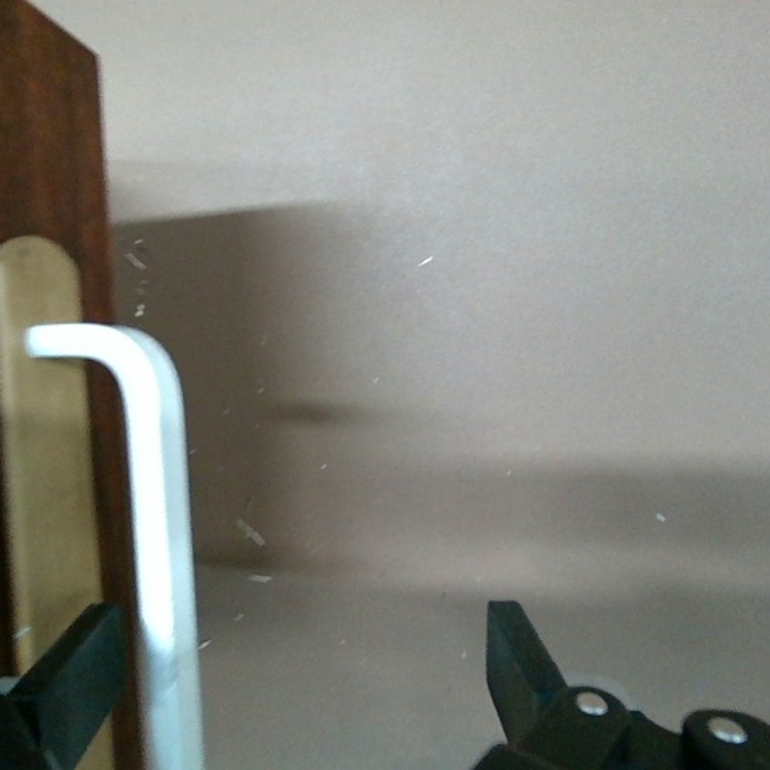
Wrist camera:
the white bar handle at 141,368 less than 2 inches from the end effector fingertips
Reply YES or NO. NO
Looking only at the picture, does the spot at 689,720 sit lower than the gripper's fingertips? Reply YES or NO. YES
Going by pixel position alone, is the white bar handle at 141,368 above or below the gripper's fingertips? above
